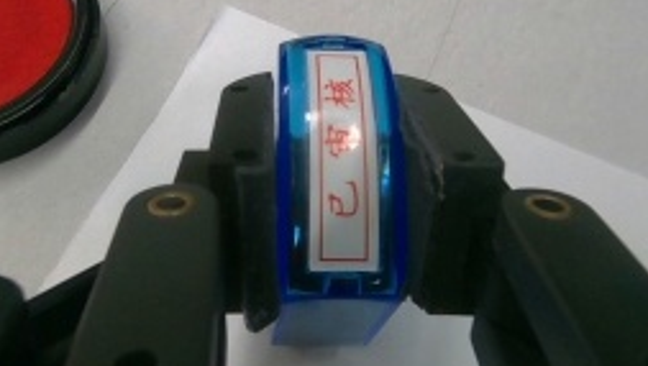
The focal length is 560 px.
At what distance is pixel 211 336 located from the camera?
5.6 cm

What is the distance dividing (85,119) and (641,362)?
13.1cm

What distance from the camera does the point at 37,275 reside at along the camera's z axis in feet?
0.408

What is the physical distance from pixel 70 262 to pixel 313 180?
0.070 m

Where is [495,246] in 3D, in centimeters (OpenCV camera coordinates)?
(2.4, 0.9, 8.0)

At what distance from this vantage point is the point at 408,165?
0.094 meters

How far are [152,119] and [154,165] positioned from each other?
0.53 inches

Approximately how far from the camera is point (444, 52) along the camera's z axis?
0.164 meters

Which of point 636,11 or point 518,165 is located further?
point 636,11

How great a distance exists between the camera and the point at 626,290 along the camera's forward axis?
0.064m

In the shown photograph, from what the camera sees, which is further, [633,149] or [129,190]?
[633,149]

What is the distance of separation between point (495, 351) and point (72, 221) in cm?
9.9

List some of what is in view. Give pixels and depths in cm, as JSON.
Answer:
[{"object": "stamp", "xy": [336, 188], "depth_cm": 9.1}]

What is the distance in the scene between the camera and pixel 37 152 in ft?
0.446

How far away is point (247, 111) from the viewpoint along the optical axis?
9.5cm

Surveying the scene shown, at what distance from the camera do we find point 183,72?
0.150 m

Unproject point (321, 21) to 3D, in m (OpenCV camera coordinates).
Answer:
(-0.001, -0.047, 0.163)

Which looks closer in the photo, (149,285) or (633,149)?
(149,285)
